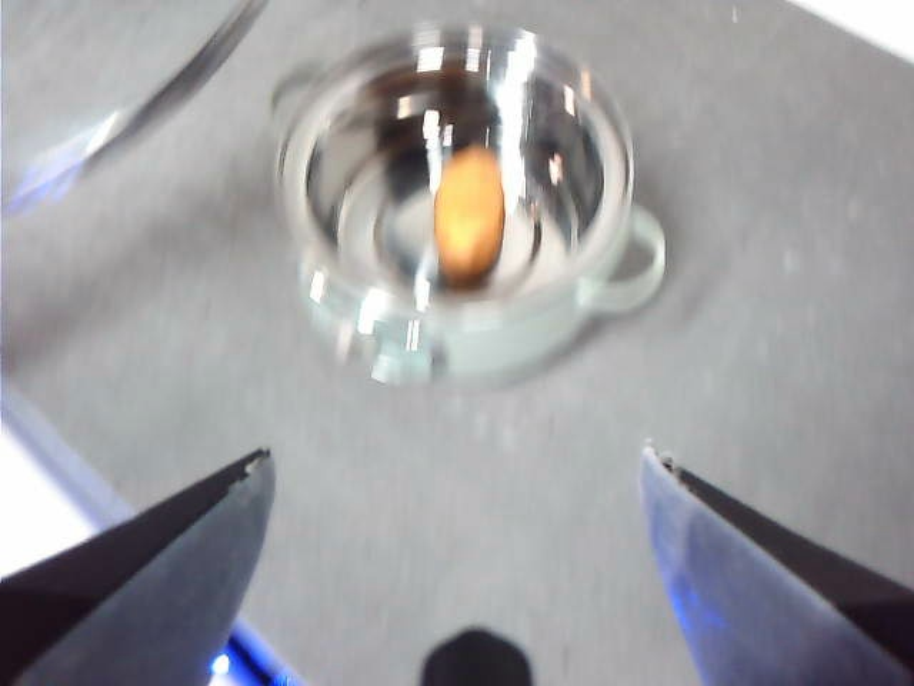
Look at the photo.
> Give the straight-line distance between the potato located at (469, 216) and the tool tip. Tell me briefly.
34 cm.
